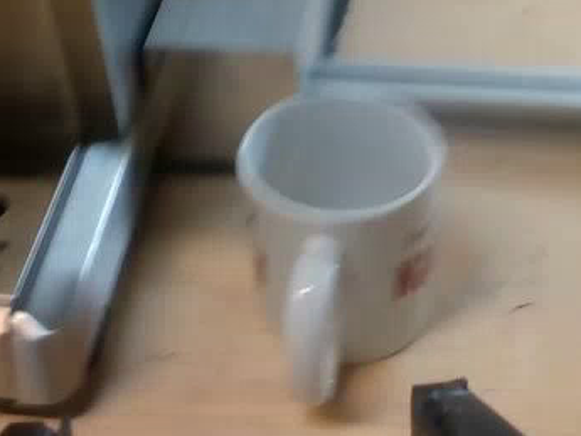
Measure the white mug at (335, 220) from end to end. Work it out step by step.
True span: about 12.5 cm
Edge pixels: (322, 400), (345, 98)
Span in pixels = sqrt((345 - 322)^2 + (400 - 98)^2) = 303 px
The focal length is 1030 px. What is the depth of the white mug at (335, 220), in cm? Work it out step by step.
Distance from the camera = focal length * true span / span in pixels = 1030 * 12.5 / 303 = 42.5 cm
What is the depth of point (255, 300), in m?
0.47
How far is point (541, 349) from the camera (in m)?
0.43
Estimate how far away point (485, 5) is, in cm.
63.7
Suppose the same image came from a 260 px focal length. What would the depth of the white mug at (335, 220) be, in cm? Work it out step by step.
Distance from the camera = focal length * true span / span in pixels = 260 * 12.5 / 303 = 10.7 cm
